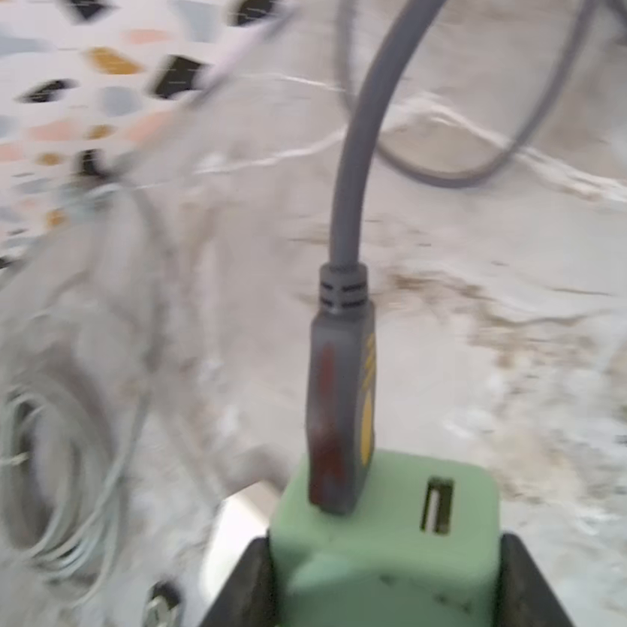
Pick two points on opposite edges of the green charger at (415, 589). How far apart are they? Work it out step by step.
Physical size ~ 3.7 cm
Edges: (276, 589), (496, 589)
Size in pixels = 496 - 276 = 220 px
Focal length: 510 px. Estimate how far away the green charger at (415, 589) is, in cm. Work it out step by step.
Distance = focal length * physical size / size in pixels = 510 * 3.7 / 220 = 8.6 cm
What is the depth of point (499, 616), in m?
0.085
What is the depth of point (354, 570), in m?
0.082
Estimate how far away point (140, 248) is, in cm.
45.7
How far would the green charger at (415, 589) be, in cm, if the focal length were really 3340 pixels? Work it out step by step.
Distance = focal length * physical size / size in pixels = 3340 * 3.7 / 220 = 56.2 cm
